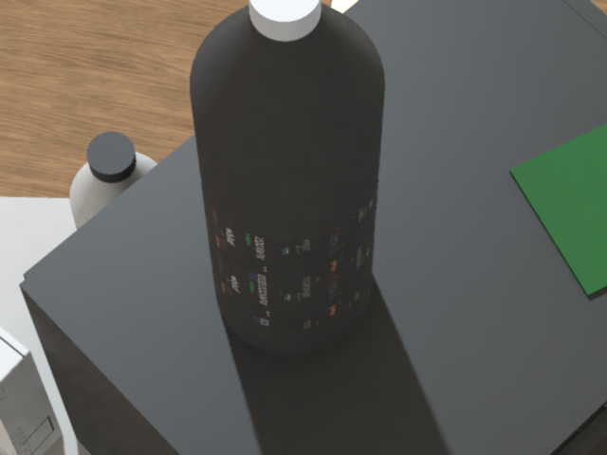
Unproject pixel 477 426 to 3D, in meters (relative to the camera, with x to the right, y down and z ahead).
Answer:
(0.094, 0.108, 1.019)

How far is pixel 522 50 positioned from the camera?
1.116 metres

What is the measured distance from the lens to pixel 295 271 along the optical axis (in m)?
0.929

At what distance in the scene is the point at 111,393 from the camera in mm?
1057

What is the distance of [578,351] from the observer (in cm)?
103.7

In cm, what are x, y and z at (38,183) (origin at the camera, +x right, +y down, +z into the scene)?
(-32.5, -5.4, 230.0)

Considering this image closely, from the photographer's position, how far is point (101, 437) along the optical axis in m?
1.205

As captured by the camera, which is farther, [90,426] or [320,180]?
[90,426]

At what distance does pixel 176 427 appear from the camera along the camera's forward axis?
1020mm

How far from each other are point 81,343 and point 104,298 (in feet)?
0.098

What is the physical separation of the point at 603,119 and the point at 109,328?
12.27 inches

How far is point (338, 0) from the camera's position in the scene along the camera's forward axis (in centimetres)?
132.2

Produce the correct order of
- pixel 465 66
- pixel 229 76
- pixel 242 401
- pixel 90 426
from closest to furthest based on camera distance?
1. pixel 229 76
2. pixel 242 401
3. pixel 465 66
4. pixel 90 426

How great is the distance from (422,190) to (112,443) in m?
0.268

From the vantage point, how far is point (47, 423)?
1.271 meters

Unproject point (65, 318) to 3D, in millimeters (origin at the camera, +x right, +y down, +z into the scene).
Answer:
(-132, 50, 1046)

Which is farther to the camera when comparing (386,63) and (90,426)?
(90,426)

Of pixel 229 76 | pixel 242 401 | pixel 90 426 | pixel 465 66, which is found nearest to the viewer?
pixel 229 76

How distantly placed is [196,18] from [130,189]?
133.9 cm

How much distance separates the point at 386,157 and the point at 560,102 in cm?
10.8

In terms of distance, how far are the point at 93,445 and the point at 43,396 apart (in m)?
0.057

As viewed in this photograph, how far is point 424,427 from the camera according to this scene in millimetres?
1019
